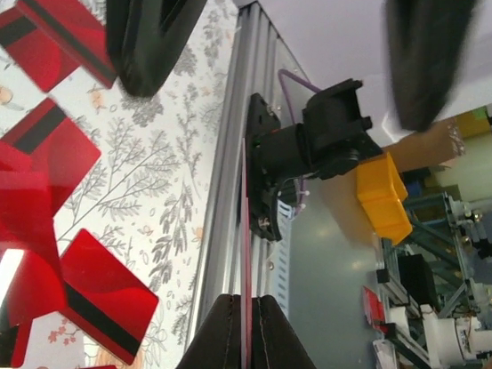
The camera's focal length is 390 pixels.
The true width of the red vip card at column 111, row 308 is 50 mm.
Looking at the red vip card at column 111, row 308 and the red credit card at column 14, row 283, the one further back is the red vip card.
